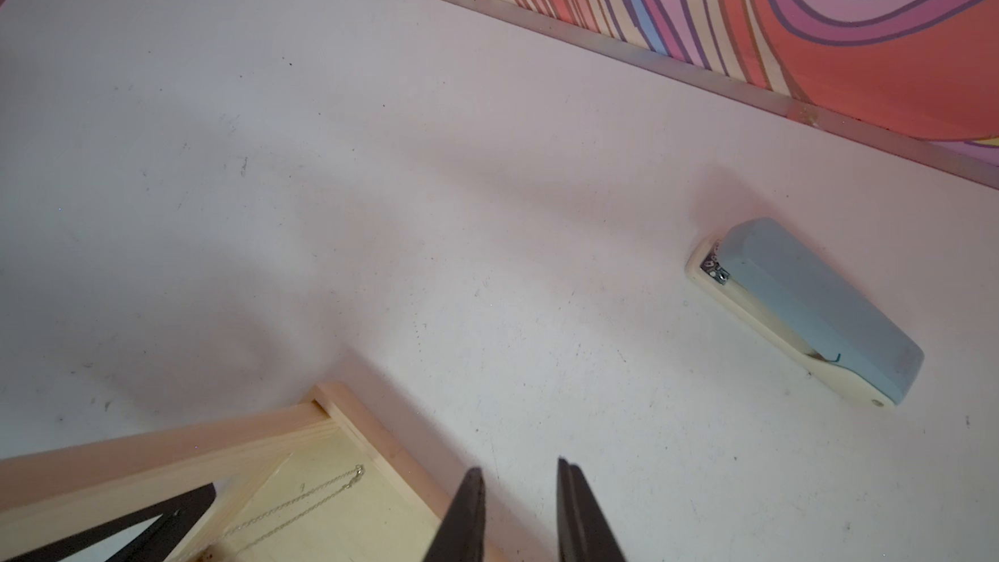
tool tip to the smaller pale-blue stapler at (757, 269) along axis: 6 in
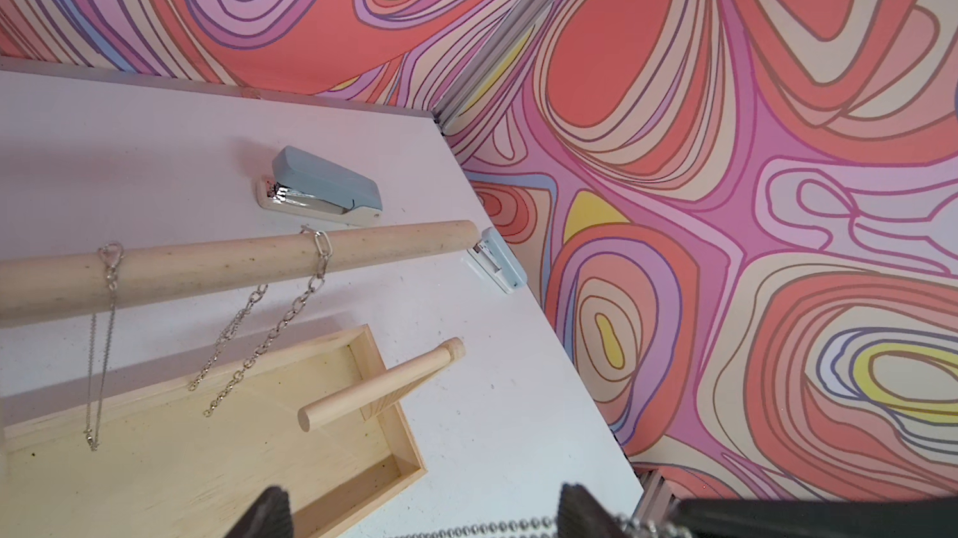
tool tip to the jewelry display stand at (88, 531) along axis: 4 in
